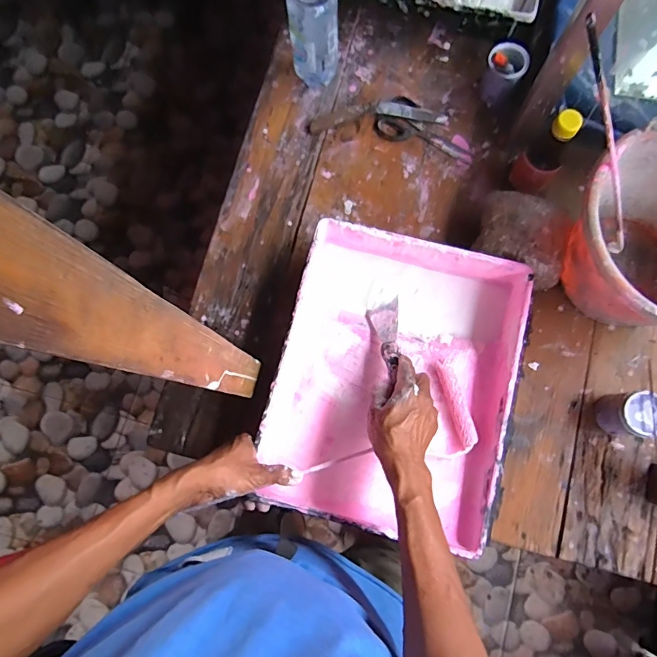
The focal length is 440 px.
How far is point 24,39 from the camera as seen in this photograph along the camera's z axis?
171.4cm

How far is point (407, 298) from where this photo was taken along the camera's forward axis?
1.988 ft

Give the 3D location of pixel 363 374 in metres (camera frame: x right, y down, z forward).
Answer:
(0.045, 0.060, 0.565)

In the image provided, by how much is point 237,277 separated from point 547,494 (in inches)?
20.43

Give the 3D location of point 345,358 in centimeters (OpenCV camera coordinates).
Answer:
(2.3, 3.9, 57.5)

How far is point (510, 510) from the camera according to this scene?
1.867ft

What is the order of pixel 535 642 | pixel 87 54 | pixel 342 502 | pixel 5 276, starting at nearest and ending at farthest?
pixel 5 276 → pixel 342 502 → pixel 535 642 → pixel 87 54

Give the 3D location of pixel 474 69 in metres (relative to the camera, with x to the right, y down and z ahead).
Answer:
(0.233, -0.411, 0.709)

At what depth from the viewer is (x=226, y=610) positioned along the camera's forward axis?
0.30m

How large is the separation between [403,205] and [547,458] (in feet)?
1.35

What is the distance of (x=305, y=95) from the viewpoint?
27.90 inches

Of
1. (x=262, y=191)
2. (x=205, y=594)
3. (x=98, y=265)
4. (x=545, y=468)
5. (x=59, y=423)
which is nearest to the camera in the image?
(x=98, y=265)

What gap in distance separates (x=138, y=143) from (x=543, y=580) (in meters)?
1.87

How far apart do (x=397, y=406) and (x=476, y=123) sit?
482 mm

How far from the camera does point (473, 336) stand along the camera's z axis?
59.1 cm

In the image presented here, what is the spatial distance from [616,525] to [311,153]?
0.67m

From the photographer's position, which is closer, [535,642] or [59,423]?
[535,642]

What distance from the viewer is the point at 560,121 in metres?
0.53

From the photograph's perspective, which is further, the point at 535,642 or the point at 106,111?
the point at 106,111

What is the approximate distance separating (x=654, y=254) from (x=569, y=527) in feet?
1.33

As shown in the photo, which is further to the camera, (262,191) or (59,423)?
(59,423)

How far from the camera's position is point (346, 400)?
55.6 centimetres

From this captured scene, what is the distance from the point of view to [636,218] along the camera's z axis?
2.037ft
